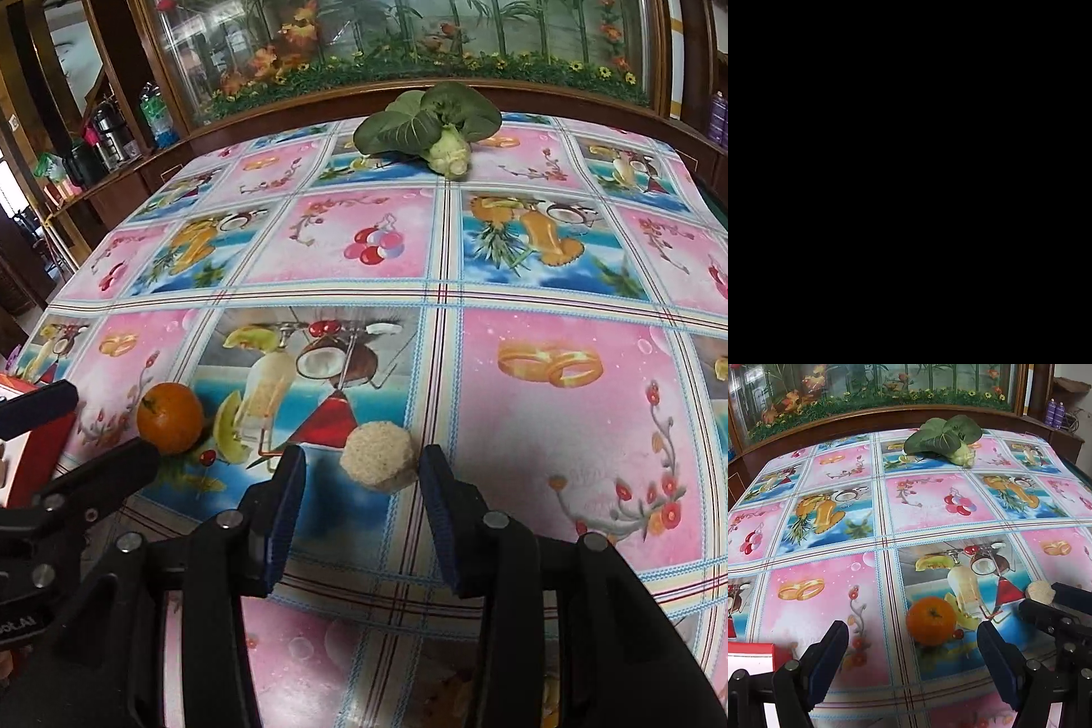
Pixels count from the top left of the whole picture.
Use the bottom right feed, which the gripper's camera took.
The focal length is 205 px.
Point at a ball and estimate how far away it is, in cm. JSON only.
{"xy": [1040, 590], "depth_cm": 15.3}
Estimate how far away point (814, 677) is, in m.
0.068
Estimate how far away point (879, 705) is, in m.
0.118
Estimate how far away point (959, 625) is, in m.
0.155
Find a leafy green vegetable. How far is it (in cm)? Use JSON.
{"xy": [944, 437], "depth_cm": 28.9}
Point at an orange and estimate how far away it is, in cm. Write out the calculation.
Pixel: (931, 620)
Endpoints: (906, 621), (957, 621)
Span in pixels = 957 − 906 = 51 px
True span ≈ 3.4 cm
Distance from the camera = focal length × true span ÷ span in pixels = 205 × 3.4 ÷ 51 = 13.7 cm
